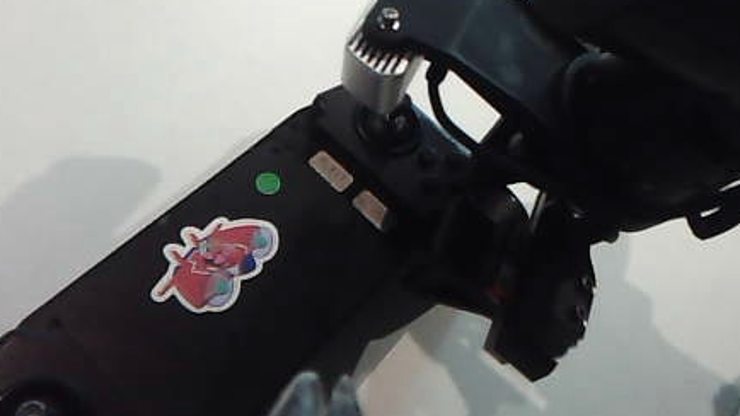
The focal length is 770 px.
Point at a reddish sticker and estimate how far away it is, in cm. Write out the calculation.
Pixel: (219, 254)
Opposite edges: (163, 247), (255, 274)
Apparent size = sqrt((255 - 163)^2 + (274 - 247)^2) = 96 px
Real size: about 3.4 cm
Depth = focal length * real size / apparent size = 770 * 3.4 / 96 = 27.3 cm
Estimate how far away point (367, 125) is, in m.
0.32
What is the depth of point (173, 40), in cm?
36.0
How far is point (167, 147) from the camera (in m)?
0.34
